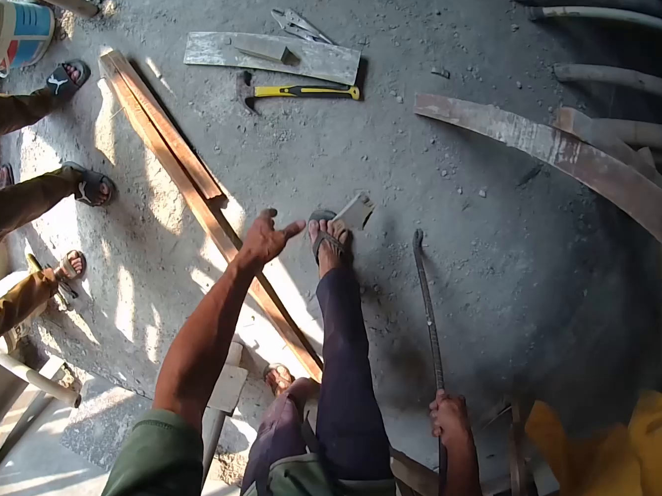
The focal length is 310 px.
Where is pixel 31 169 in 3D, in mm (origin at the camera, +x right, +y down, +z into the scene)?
(-1140, -352, 736)

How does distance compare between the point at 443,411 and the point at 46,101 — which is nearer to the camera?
the point at 443,411

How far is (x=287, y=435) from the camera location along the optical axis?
1.825 ft

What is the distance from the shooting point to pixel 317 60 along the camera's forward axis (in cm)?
66.5

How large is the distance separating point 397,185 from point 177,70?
71.2cm

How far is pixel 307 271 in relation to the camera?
0.959 metres

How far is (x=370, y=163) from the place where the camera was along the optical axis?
32.57 inches

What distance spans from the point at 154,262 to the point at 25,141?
788 mm

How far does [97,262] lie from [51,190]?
43.4 cm

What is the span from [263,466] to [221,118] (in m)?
0.859

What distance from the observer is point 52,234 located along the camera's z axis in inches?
33.94

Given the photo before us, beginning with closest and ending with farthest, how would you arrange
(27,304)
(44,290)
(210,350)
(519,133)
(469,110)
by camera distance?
(210,350)
(519,133)
(469,110)
(27,304)
(44,290)

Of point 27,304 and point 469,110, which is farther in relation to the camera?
point 27,304

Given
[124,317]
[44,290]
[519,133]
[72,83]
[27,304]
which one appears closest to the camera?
[519,133]

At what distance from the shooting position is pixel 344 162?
32.60 inches

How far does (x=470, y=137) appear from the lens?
0.791 m

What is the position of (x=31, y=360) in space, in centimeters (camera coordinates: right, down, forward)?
(-175.4, 65.6, 106.2)

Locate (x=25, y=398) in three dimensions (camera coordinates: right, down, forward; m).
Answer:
(-1.475, 0.737, 0.784)

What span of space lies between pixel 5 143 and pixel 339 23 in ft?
4.463

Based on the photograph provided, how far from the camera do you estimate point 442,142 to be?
79.9 centimetres

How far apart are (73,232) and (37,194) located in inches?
16.54

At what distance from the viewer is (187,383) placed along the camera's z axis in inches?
11.65

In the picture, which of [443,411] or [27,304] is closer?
[443,411]
